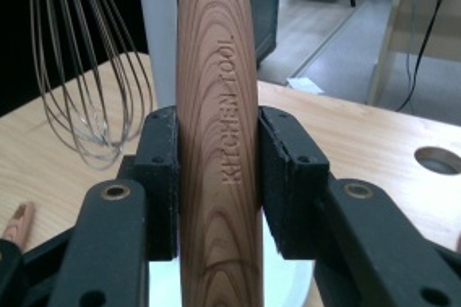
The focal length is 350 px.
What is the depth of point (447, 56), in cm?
132.2
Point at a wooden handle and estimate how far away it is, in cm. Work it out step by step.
Position in the image: (219, 223)
Endpoints: (181, 126), (255, 124)
Apparent size = √((255 − 181)² + (126 − 124)²) = 74 px
Real size ≈ 2.0 cm
Depth = focal length × real size / apparent size = 350 × 2.0 / 74 = 9.5 cm
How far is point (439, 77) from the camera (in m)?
1.904
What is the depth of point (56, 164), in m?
0.426
